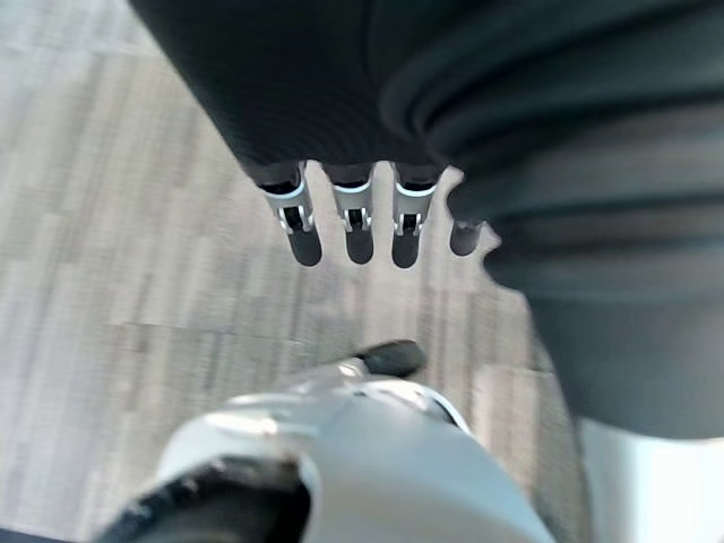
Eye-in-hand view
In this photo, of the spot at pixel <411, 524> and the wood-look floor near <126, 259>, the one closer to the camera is the spot at pixel <411, 524>.
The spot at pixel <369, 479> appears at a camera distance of 12.2cm.
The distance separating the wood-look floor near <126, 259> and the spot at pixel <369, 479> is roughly 66.7cm.
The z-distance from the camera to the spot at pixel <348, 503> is 11.1cm.
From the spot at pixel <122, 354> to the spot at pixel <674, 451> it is 71.4cm.
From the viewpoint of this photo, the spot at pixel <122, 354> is 58.5cm away.
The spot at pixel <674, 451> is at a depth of 6.4cm.
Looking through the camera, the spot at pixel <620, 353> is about 6.2cm away.
